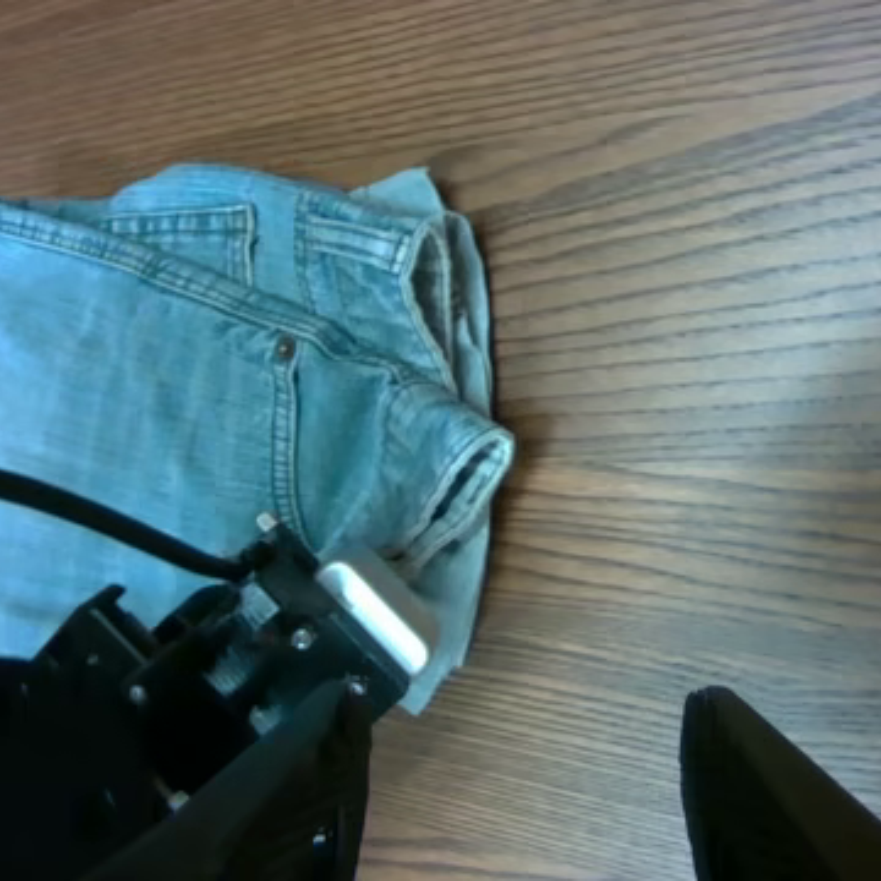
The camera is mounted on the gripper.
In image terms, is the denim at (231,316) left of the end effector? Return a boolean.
True

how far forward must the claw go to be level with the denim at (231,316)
About 0.248 meters

